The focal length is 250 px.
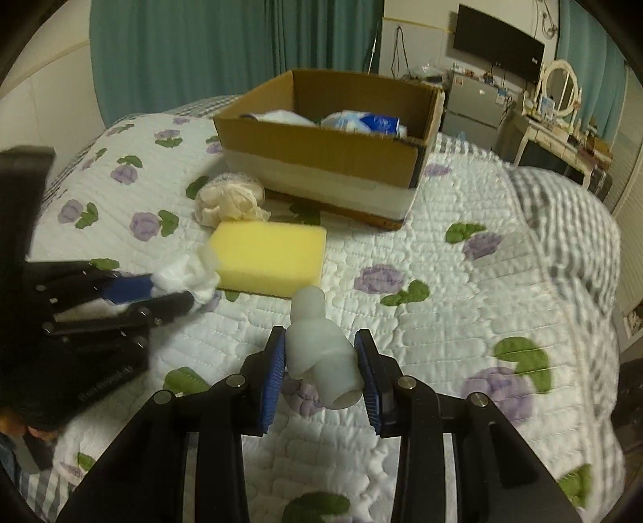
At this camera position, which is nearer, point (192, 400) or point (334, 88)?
point (192, 400)

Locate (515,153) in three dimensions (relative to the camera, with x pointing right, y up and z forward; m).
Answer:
(1.447, 0.869, 1.256)

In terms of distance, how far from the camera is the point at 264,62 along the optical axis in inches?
59.18

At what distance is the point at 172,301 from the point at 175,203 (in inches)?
8.00

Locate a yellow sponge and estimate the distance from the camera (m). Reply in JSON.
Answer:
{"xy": [269, 258], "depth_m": 0.204}

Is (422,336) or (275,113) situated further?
(275,113)

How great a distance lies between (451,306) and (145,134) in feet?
1.72

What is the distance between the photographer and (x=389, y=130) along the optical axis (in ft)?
0.80

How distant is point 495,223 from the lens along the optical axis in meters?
0.22

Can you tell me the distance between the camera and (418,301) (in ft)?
0.64

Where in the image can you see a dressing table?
[563, 137]

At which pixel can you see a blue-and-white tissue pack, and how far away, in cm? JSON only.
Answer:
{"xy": [366, 121], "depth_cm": 24.9}

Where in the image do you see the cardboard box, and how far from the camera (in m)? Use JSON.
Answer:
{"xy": [330, 155], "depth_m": 0.202}

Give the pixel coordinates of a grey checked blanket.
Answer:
(563, 209)

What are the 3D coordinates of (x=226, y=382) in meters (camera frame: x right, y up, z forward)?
(-0.032, -0.037, 0.073)

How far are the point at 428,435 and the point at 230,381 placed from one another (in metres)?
0.06

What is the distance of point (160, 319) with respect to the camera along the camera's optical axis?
4.95 inches

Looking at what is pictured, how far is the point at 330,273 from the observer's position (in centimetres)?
23.4

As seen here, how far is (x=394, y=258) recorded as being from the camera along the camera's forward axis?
0.24 metres

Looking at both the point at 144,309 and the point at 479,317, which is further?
the point at 479,317

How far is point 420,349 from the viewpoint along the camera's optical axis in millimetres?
153

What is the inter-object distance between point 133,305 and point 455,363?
0.20 m
